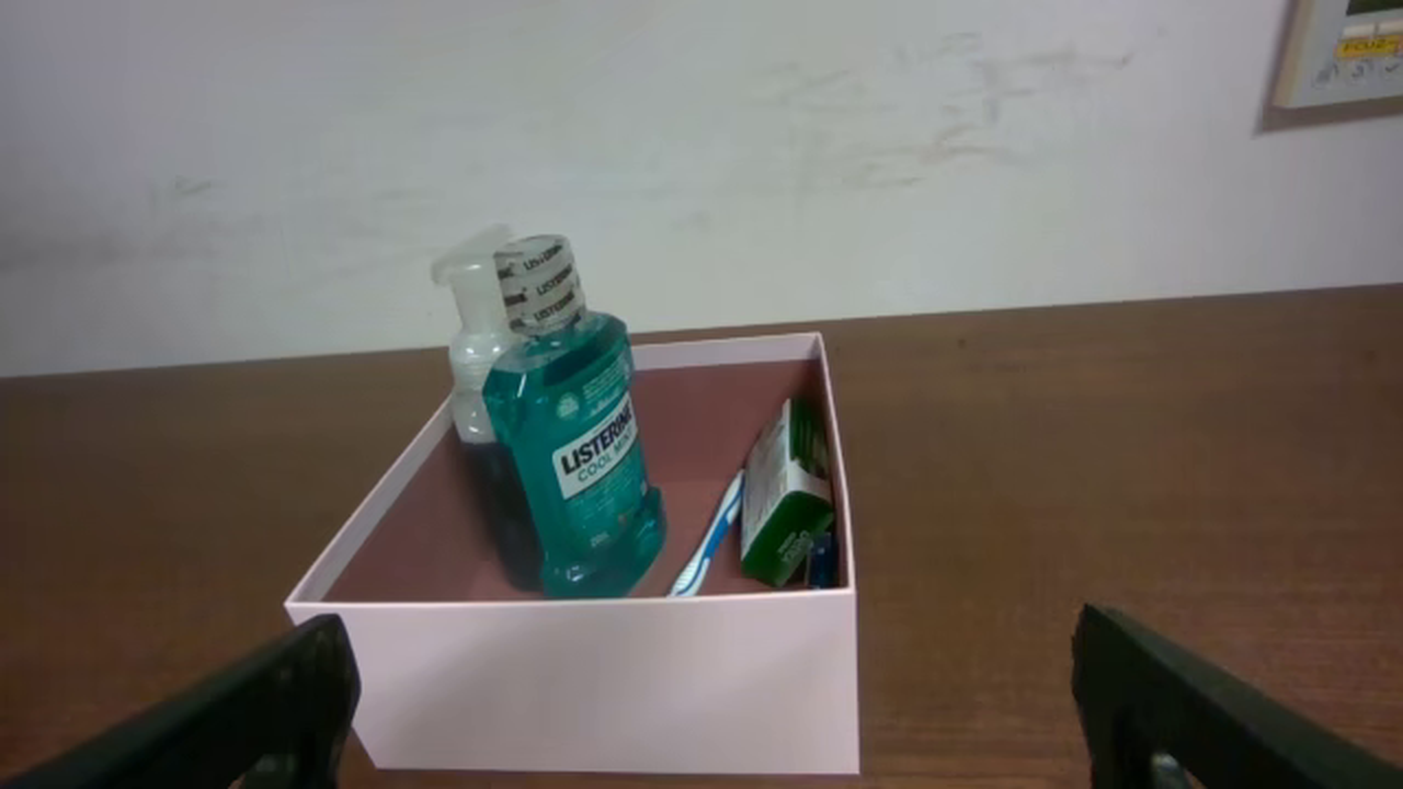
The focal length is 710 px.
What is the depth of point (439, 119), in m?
0.58
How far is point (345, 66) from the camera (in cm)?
57.1
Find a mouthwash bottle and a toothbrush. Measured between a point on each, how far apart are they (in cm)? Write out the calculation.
Mouthwash bottle: pixel (562, 375), depth ≈ 28.8 cm
Toothbrush: pixel (728, 518), depth ≈ 39.0 cm
Offset in the image plane ≈ 10.4 cm
Depth offset = 39.0 - 28.8 = 10.2 cm
Total distance = √(offset in the image plane² + depth offset²) = √(10.4² + 10.2²) = 14.6 cm
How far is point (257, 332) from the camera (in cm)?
70.7
